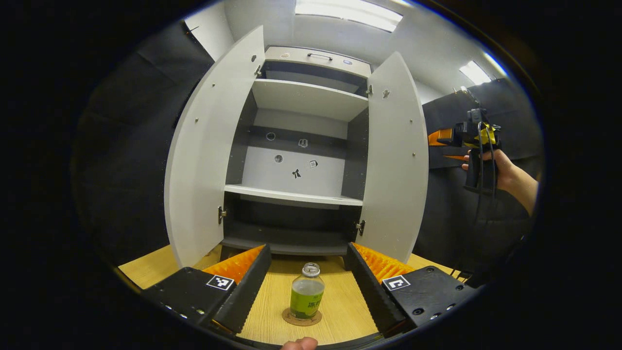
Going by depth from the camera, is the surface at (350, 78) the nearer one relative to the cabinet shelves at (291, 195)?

No

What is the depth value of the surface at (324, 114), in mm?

696mm

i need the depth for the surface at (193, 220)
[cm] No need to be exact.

22cm

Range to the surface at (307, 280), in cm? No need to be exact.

21cm

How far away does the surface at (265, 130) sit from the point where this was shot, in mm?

671mm

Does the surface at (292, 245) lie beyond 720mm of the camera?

No

